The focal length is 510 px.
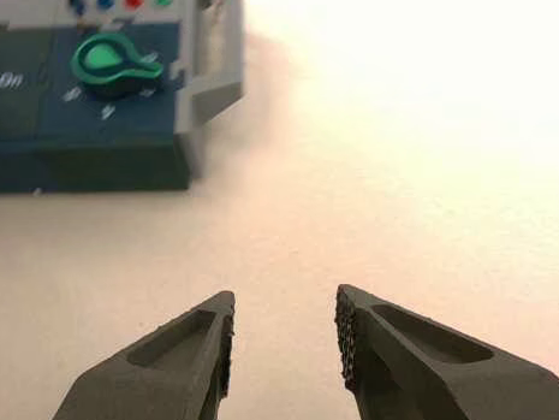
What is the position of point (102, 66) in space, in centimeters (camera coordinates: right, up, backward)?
(-12.2, 9.9, -34.9)

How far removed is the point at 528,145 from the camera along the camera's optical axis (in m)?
0.45

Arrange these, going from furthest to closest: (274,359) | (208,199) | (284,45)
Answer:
(284,45) > (208,199) > (274,359)

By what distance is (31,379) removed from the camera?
371 mm

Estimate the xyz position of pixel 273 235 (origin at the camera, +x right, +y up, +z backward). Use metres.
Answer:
(-0.005, -0.021, -0.417)

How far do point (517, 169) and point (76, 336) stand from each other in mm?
385

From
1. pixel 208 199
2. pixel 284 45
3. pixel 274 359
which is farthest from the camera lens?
pixel 284 45

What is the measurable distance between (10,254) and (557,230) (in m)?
0.45

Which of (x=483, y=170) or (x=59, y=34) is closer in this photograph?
(x=59, y=34)

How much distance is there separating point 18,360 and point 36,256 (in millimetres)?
82

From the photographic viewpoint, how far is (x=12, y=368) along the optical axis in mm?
374

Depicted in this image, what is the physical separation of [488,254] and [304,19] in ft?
0.91

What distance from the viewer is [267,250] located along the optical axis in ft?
1.35

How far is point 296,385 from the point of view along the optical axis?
1.225 feet

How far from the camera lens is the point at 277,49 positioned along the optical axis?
0.49 m

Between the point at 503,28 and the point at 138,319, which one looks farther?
the point at 503,28

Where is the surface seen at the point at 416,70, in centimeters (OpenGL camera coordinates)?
(12.6, 12.9, -47.8)

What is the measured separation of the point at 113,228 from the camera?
0.42 metres

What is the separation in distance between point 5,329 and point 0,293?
30 mm

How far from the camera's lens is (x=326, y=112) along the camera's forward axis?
0.46m

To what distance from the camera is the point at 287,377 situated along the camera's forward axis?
1.232ft

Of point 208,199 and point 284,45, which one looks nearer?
point 208,199

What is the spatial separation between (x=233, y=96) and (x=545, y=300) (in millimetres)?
284
